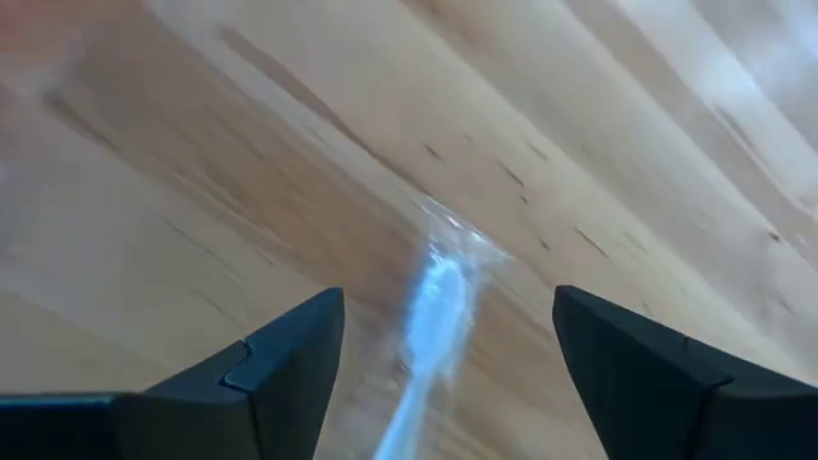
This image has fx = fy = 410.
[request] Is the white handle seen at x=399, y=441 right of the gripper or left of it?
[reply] Left
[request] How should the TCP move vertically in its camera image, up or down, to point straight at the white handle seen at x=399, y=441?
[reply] Down
